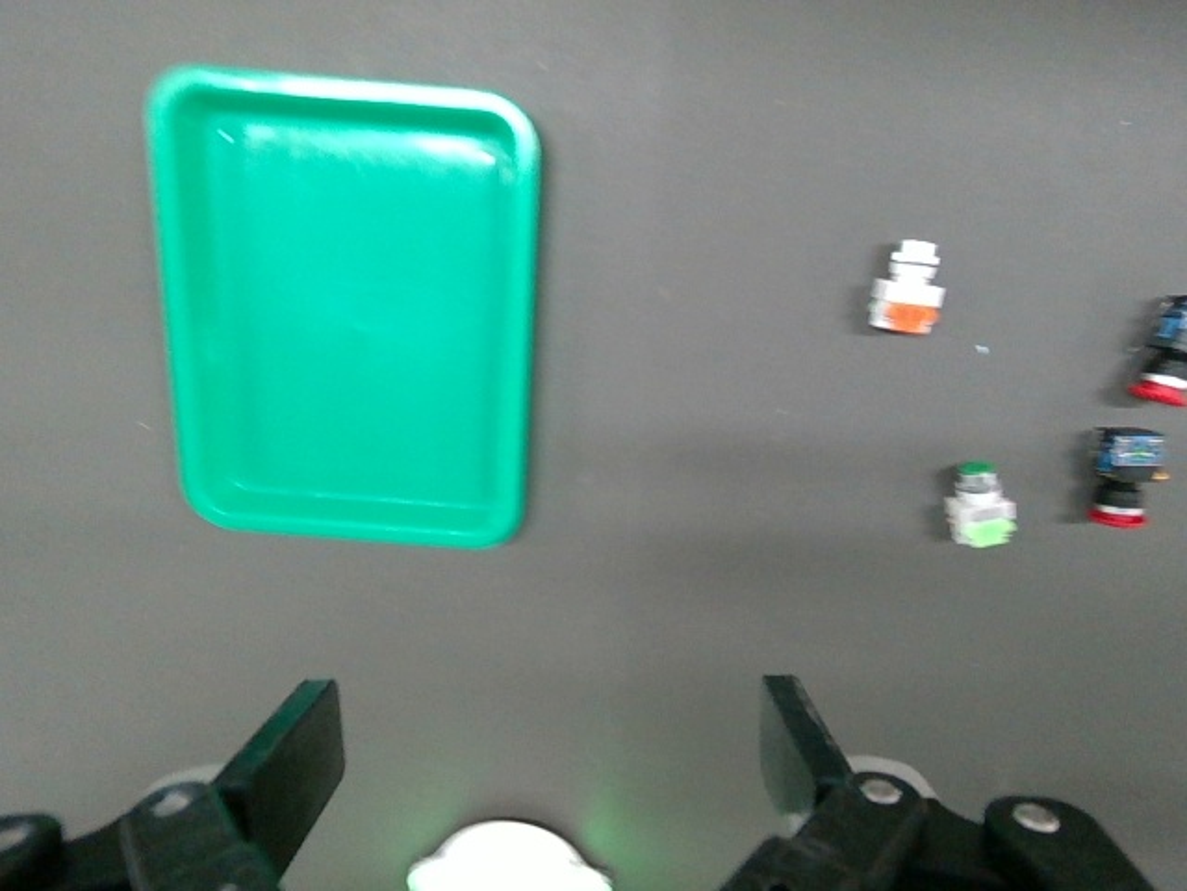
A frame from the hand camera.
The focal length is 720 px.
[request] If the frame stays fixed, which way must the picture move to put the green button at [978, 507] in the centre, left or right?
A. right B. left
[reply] B. left
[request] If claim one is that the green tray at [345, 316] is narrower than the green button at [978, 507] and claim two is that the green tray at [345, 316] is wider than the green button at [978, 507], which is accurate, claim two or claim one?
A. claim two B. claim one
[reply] A. claim two
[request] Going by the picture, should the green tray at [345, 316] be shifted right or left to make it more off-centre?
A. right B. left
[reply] B. left
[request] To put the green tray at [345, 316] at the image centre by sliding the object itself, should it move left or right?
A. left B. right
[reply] B. right
